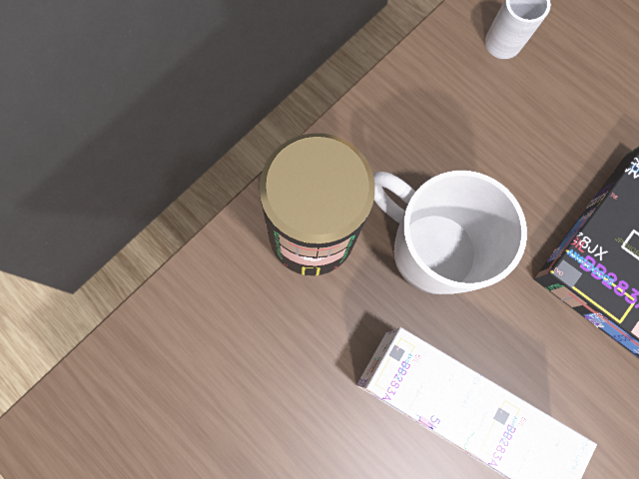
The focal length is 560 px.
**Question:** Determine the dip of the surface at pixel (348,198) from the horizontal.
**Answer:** approx. 0 degrees

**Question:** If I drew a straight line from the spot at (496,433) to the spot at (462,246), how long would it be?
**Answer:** approx. 14.2 cm

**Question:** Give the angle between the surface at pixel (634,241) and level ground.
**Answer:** approx. 0 degrees

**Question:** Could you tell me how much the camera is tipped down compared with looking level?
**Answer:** approx. 77 degrees

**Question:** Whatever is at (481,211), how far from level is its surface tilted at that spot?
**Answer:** approx. 85 degrees

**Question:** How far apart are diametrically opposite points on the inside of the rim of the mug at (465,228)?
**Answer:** approx. 7.0 cm

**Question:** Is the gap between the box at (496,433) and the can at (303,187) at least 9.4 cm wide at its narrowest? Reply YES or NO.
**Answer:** NO

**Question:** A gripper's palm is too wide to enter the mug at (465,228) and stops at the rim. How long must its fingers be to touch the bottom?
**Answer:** approx. 7.6 cm

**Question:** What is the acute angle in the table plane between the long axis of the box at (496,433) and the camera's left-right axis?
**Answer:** approx. 31 degrees

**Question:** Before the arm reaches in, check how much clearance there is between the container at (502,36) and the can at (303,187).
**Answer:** approx. 18.0 cm

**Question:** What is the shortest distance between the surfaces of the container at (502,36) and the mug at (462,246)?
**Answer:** approx. 13.7 cm

